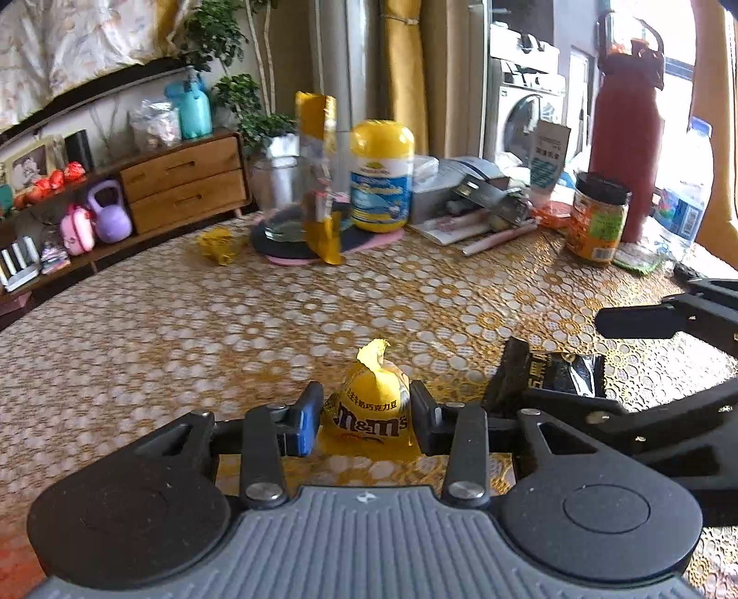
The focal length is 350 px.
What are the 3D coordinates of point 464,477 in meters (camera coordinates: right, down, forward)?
(0.021, 0.036, 0.064)

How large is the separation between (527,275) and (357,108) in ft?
4.245

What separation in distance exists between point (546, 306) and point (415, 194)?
6.90 inches

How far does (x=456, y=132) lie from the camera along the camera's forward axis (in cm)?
127.1

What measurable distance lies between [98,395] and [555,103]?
86.04 inches

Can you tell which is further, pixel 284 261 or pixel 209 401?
pixel 284 261

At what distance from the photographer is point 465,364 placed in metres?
0.206

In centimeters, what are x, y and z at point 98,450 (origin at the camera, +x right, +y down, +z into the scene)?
(-16.5, 8.8, 15.1)

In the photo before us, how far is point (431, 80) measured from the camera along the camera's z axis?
1.193m

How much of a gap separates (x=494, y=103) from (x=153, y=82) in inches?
60.05

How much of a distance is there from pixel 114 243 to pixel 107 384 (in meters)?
1.324

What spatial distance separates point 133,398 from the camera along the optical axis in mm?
186

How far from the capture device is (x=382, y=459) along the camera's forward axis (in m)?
0.128

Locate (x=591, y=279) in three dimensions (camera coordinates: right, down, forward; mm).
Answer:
(214, -27, 278)

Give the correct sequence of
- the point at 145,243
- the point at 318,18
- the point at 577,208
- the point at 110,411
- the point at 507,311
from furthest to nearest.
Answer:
the point at 145,243, the point at 318,18, the point at 577,208, the point at 507,311, the point at 110,411

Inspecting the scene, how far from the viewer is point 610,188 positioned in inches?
10.05

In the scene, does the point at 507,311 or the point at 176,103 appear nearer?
the point at 507,311

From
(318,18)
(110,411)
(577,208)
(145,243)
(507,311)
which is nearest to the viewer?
(110,411)

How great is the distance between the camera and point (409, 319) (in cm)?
24.3

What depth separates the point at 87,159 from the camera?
1061 millimetres

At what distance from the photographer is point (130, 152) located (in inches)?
47.30

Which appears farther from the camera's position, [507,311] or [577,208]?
[577,208]

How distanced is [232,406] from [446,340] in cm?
14.1
